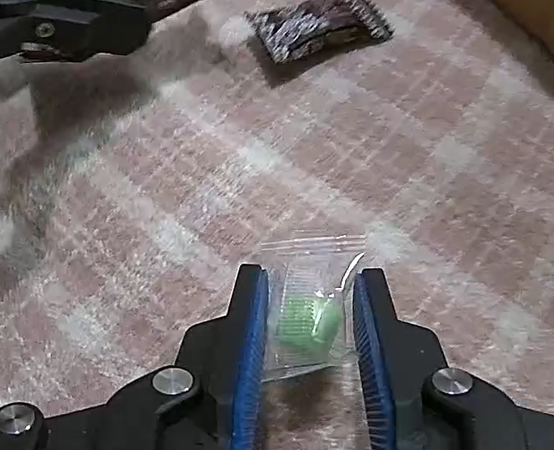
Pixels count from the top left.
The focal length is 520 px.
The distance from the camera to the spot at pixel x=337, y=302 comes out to 13.3 cm.
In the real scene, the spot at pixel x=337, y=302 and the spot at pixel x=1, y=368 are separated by 10.4 cm, point to point.
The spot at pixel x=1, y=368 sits 14.1 cm from the camera.
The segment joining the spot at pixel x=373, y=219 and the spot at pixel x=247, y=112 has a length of 5.8 cm.
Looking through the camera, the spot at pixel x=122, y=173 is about 16.7 cm away.
